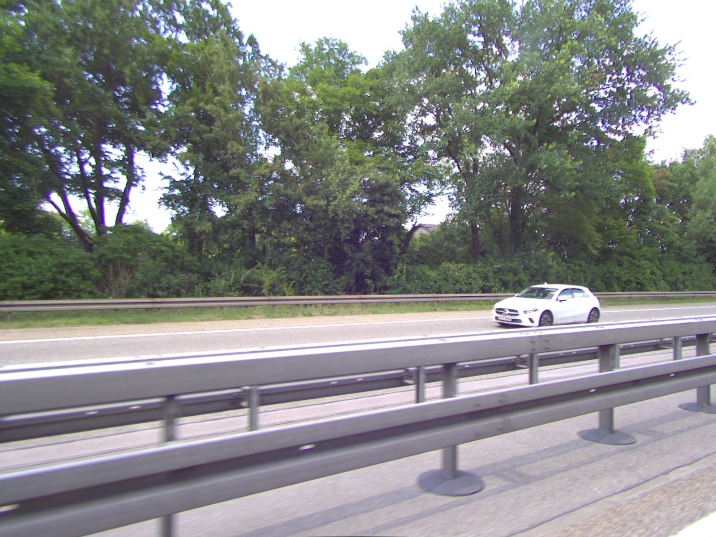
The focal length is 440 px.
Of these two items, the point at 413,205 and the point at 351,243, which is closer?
the point at 351,243

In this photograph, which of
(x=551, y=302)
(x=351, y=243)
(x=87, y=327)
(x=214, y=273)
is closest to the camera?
(x=87, y=327)

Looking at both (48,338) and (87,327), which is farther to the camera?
(87,327)

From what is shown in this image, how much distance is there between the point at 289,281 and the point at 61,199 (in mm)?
14717

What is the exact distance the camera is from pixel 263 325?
13.6m

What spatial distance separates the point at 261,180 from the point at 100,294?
833cm

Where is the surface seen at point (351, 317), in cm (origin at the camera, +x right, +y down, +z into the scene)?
(-22, 170, 1582)

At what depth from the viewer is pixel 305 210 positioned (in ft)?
64.8

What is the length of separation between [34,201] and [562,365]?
16.9 meters

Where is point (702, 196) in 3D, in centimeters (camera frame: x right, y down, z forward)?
(2874, -577, 3665)

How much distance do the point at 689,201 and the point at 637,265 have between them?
9.27 m

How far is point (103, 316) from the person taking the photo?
13.8 metres

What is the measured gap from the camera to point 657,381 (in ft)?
13.9

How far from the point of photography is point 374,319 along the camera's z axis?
604 inches

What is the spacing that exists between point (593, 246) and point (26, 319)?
31849 millimetres

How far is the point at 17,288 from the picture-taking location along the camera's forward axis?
1477 centimetres

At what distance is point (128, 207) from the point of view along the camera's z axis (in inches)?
1133

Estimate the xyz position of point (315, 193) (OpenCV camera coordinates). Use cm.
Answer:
(-198, -336, 2045)

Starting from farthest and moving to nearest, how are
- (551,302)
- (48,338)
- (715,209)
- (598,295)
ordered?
(715,209) > (598,295) > (551,302) > (48,338)

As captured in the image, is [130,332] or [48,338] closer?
[48,338]

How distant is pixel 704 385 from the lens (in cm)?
531

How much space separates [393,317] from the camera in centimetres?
1597

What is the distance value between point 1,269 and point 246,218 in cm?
870
